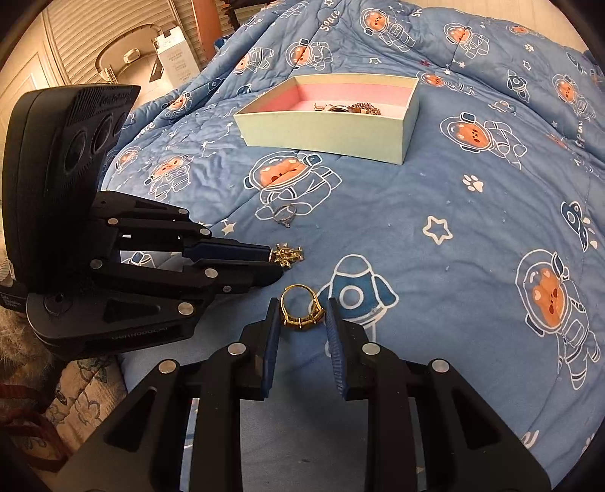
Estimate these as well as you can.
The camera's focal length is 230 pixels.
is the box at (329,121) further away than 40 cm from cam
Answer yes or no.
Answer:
No
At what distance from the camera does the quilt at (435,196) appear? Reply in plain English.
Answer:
The depth of the quilt at (435,196) is 15.6 cm.
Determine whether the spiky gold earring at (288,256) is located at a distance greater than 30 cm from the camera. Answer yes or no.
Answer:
No
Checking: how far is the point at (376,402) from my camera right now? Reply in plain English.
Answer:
The point at (376,402) is at a depth of 5.2 cm.
